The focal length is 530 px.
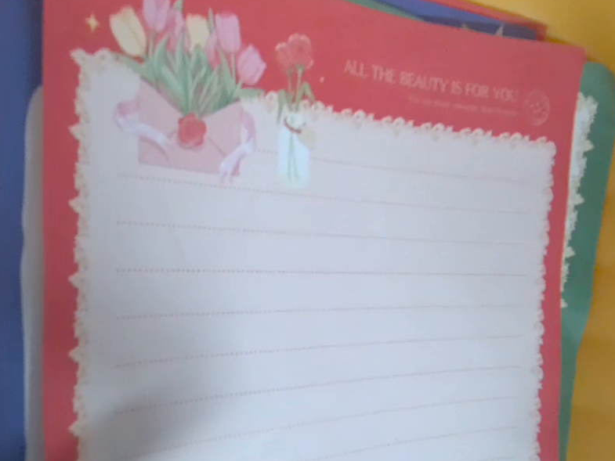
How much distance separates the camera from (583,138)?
202mm

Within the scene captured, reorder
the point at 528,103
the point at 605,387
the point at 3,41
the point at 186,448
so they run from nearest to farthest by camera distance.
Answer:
1. the point at 3,41
2. the point at 186,448
3. the point at 528,103
4. the point at 605,387

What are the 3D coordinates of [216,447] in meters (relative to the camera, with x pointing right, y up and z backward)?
(-0.021, -0.046, -0.115)

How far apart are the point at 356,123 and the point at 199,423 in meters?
0.077

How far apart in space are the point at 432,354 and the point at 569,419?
7.7cm

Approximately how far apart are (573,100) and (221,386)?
5.70 inches

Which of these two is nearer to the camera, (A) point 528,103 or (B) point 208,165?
(B) point 208,165

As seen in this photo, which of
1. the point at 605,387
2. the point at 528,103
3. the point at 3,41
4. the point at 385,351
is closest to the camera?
the point at 3,41

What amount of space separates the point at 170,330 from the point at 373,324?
2.28 inches

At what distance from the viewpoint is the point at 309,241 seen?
5.13 inches

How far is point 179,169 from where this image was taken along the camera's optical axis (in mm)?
108

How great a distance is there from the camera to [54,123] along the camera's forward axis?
9.0cm

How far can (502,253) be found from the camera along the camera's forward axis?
0.180m

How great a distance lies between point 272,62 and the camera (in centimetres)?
12.1

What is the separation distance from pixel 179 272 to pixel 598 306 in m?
0.158

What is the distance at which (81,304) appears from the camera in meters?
0.094

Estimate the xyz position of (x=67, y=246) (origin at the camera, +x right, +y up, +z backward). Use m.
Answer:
(-0.045, -0.003, -0.092)

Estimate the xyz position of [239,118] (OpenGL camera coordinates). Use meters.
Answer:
(-0.016, 0.023, -0.116)

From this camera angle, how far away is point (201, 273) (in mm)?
112

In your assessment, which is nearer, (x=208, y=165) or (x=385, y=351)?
(x=208, y=165)

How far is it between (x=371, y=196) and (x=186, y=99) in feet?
0.183

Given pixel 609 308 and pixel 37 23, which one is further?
pixel 609 308

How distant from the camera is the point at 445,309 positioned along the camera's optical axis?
0.163 meters
